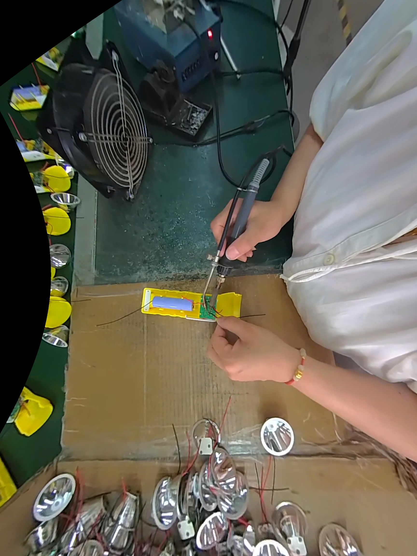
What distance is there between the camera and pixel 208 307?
280 mm

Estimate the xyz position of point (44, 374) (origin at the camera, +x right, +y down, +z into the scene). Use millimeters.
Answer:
(-372, 219, 409)

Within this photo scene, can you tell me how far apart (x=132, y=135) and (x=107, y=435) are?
0.465 m

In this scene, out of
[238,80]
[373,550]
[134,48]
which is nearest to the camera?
[373,550]

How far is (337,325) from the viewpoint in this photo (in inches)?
8.22

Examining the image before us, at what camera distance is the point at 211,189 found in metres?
0.342

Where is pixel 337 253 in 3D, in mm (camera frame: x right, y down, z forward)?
(136, -26, 190)

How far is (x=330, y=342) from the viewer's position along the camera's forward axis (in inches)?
9.05

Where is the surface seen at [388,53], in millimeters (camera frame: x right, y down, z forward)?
(130, -163, 131)

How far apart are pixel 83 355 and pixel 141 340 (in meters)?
0.096

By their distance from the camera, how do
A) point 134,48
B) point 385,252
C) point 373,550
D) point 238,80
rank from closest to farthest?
point 385,252, point 373,550, point 134,48, point 238,80

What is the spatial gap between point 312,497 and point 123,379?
12.12 inches

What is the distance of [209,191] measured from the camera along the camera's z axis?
342mm

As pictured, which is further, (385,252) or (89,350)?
(89,350)

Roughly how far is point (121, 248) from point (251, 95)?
397mm

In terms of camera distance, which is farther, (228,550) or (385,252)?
(228,550)

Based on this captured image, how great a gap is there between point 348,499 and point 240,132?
587mm

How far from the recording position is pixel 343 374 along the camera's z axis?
0.696 feet

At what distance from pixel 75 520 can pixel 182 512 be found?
0.141m

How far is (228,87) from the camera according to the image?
34.9cm

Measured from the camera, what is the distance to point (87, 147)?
21.5cm

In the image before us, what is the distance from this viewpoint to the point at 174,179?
1.121 feet

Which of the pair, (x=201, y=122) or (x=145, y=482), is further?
(x=201, y=122)
